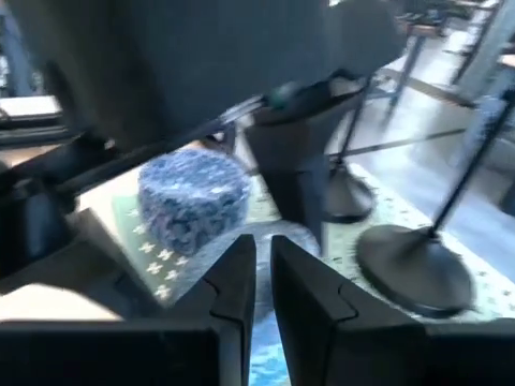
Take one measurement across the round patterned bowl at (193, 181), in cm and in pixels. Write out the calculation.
Actual span: about 6.1 cm
Edges: (144, 223), (239, 167)
Span in pixels = sqrt((239 - 144)^2 + (223 - 167)^2) = 110 px
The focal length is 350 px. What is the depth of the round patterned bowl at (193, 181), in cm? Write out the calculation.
Depth = focal length * actual span / span in pixels = 350 * 6.1 / 110 = 19.4 cm
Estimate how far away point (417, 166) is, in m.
2.62
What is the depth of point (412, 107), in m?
3.79
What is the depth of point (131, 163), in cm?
12.1
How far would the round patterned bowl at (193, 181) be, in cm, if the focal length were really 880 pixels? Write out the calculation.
Depth = focal length * actual span / span in pixels = 880 * 6.1 / 110 = 48.8 cm
